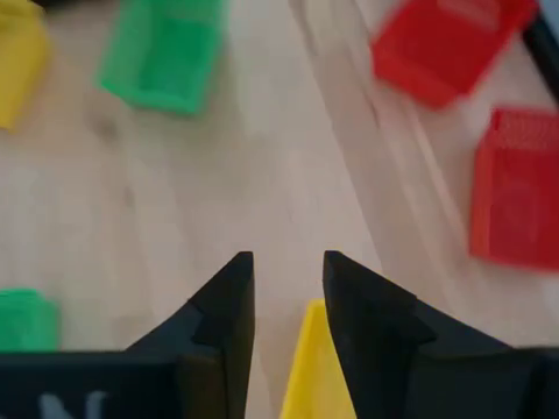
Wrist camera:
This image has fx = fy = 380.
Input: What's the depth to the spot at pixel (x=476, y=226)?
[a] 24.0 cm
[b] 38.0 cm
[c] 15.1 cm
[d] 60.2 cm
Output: b
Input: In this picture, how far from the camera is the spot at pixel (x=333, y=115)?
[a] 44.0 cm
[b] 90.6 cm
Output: a
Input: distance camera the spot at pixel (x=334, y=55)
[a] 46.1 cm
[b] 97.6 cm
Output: a
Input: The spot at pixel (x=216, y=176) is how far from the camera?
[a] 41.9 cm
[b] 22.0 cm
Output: a
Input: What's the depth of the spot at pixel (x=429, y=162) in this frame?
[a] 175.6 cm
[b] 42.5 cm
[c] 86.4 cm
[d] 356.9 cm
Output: b
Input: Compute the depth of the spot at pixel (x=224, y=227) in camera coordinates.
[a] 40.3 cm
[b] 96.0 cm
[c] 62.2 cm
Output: a
